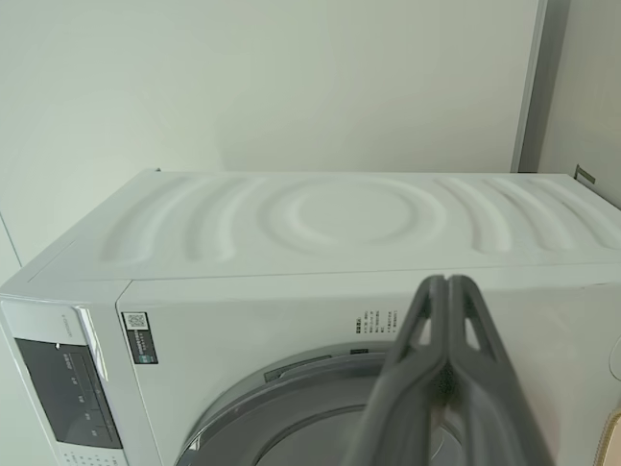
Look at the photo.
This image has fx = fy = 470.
pixel x=336, y=319 distance to camera	19.0 inches
nearer item, pixel x=329, y=352 vs pixel x=420, y=69	Pixel x=329, y=352
the machine at x=355, y=229 depth	21.7 inches
pixel x=340, y=379 observed depth	19.0 inches
